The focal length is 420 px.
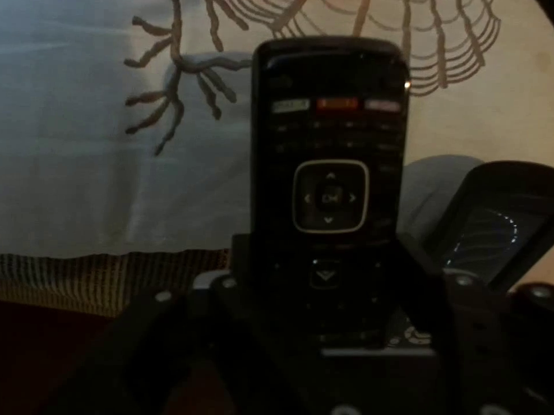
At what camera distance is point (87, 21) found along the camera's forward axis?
0.600ft

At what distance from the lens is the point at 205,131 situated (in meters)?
0.196

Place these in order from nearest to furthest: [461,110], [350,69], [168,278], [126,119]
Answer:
[350,69] → [126,119] → [461,110] → [168,278]

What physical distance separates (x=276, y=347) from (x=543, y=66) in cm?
25.6

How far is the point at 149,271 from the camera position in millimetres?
271

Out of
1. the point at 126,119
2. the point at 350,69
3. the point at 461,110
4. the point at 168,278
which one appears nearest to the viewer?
the point at 350,69

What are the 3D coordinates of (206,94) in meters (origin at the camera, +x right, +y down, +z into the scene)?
(-0.033, -0.052, 0.195)

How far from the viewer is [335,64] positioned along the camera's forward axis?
13.4 cm

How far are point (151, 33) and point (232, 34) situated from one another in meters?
0.037

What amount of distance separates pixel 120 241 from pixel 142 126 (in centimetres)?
5.9

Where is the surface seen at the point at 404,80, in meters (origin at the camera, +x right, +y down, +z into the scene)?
(0.041, -0.041, 0.141)

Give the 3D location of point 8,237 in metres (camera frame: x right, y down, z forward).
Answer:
(-0.124, 0.014, 0.186)

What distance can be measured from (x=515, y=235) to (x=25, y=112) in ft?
0.783

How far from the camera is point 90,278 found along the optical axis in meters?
0.271

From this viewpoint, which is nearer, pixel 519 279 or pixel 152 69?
pixel 152 69

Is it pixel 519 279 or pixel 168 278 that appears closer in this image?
pixel 519 279

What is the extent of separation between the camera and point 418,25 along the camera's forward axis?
0.760 feet

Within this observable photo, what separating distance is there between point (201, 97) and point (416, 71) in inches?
4.47

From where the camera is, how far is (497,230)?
21.9 centimetres

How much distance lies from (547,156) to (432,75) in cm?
8.2

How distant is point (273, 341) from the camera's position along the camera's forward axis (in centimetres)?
9.1

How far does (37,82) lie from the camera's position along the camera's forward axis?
175 millimetres

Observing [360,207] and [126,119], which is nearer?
[360,207]
